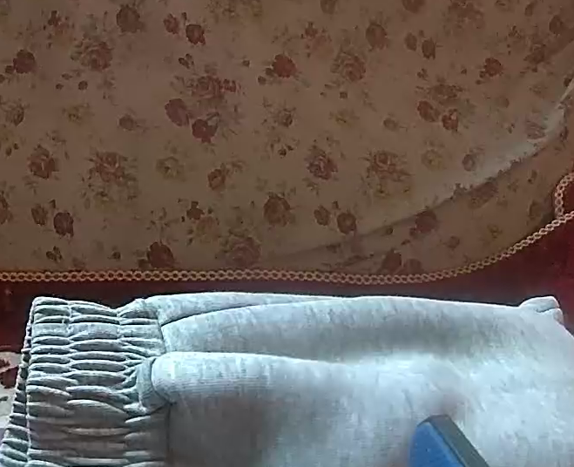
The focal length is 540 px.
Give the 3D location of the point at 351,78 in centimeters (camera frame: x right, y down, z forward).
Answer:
(7.0, -16.0, 53.7)

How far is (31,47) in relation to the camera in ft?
1.497

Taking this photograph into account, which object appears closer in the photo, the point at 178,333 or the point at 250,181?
the point at 178,333

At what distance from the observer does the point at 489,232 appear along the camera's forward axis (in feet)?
1.764

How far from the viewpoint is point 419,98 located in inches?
21.62

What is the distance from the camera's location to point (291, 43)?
20.37 inches

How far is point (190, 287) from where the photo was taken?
0.473 metres

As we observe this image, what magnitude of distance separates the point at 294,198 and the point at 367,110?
0.125 metres

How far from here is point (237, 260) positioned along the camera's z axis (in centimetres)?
48.6

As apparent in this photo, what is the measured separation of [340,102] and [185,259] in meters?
0.220

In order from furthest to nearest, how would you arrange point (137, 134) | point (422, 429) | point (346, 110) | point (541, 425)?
1. point (346, 110)
2. point (137, 134)
3. point (541, 425)
4. point (422, 429)

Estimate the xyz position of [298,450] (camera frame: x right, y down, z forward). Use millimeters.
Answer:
(5, 66, 154)

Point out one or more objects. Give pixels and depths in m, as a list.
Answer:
- ribbed elastic waistband (77, 450): 0.150 m

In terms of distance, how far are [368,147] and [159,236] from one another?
21.9 centimetres

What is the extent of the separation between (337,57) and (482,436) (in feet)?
1.466

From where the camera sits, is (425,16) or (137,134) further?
(425,16)

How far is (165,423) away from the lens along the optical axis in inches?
6.26

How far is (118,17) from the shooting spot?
0.472 m
